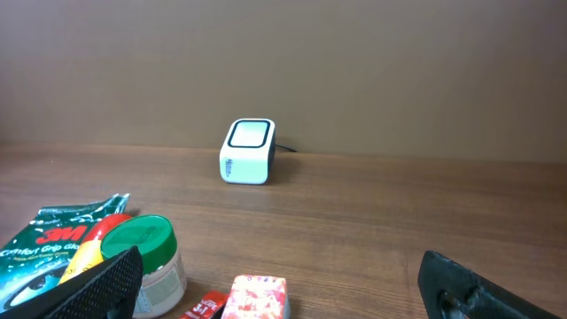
[INFO] the green lid left-right relation to gripper: left
[INFO] the small red packet at pixel [213, 301] left-right relation to gripper: left
[INFO] the teal pack left-right relation to gripper: left
[INFO] the teal pack ahead of fingertips along the tool axis: 19.7 cm
[INFO] tool tip to the small red packet at pixel [213, 301] along axis: 12.9 cm
[INFO] EE vertical move in image to aim at the small red packet at pixel [213, 301]: down
